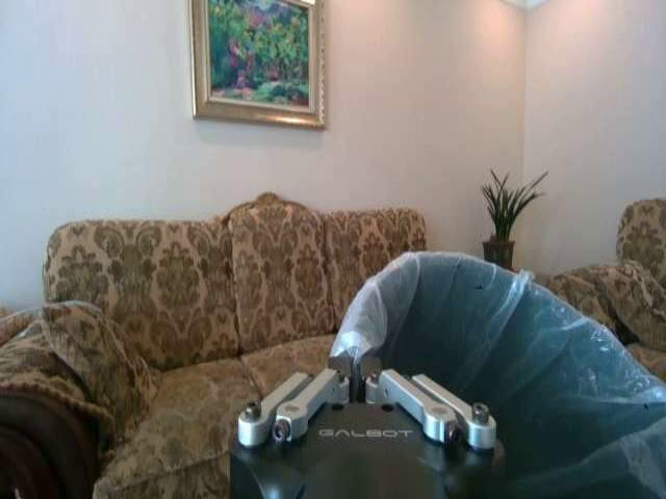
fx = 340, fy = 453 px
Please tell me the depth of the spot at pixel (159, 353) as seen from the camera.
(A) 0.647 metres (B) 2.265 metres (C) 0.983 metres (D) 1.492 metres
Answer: (D) 1.492 metres
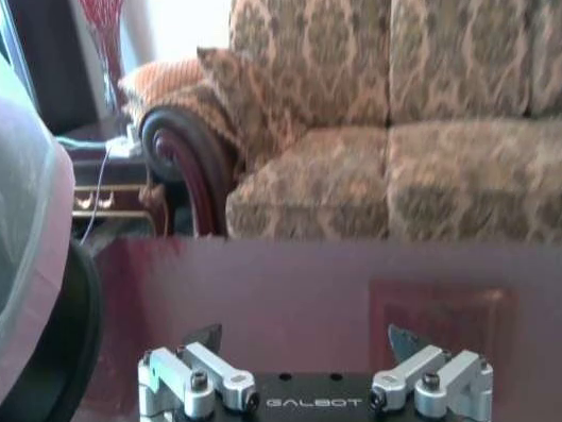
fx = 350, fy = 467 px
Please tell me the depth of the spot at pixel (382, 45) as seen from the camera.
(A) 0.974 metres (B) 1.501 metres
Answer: (B) 1.501 metres
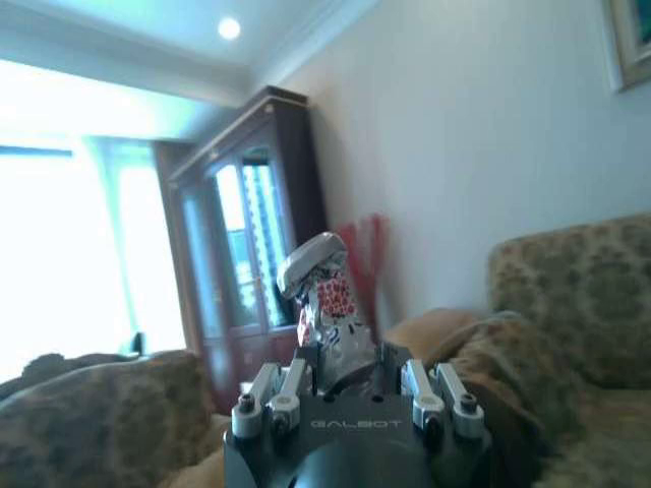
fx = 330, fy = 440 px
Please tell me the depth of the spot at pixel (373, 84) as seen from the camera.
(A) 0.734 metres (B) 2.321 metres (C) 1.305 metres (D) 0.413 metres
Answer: (B) 2.321 metres
